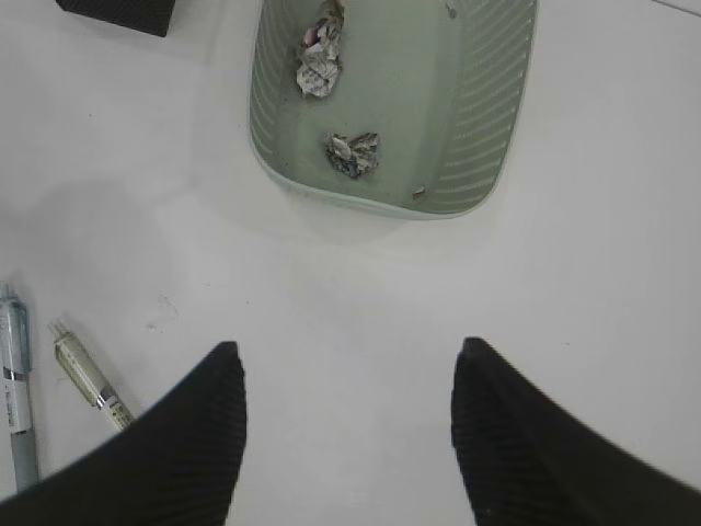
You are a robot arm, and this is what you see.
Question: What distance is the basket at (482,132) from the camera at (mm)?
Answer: 353

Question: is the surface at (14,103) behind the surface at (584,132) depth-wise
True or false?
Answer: False

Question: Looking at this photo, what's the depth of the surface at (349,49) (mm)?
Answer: 398

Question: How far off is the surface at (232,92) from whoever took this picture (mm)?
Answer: 384

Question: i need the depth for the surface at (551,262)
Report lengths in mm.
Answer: 407

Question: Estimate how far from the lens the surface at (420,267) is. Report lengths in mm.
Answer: 392

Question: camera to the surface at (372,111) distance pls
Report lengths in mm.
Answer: 396

